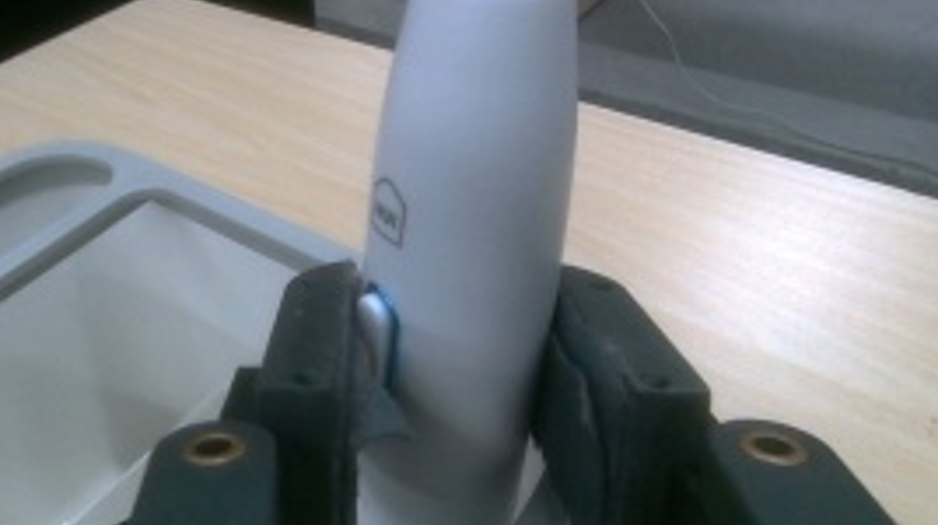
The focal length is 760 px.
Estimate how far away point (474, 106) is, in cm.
7.7
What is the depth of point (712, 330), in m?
0.268
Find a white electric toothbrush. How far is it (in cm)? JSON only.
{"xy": [474, 166], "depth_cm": 7.8}
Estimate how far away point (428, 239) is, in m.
0.082
